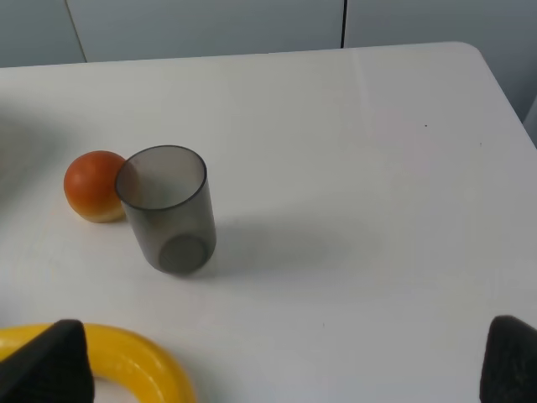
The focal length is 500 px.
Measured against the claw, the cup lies left.
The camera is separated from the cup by 367mm.
